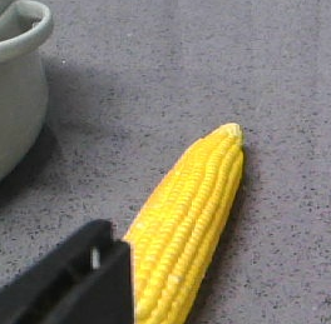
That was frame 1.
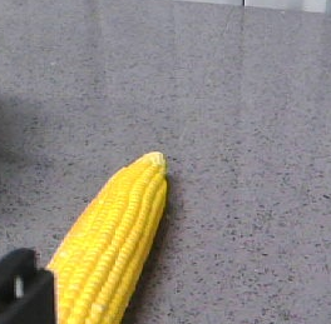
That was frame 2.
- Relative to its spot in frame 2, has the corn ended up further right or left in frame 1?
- right
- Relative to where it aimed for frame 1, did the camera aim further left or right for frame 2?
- right
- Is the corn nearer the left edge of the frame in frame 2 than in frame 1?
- yes
